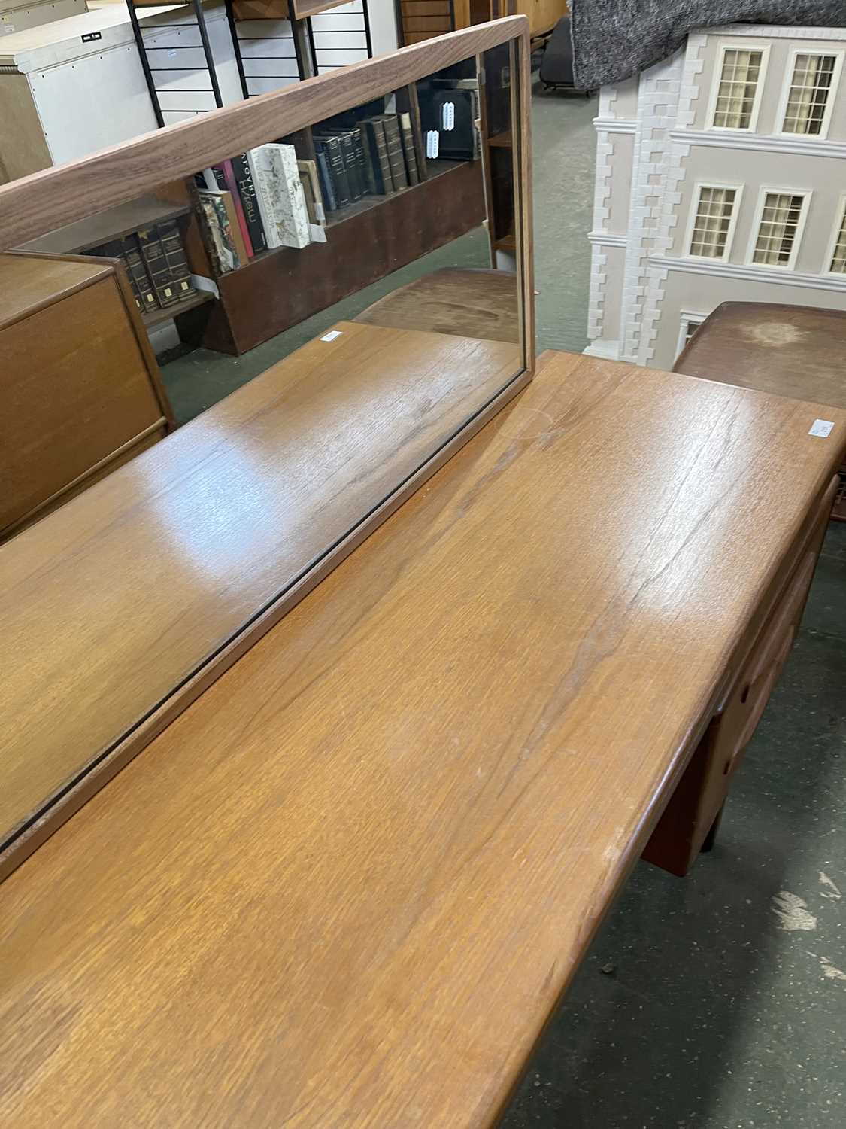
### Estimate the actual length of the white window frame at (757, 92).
14 cm

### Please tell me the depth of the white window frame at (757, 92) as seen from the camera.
182 cm

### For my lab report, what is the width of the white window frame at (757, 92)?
8 cm

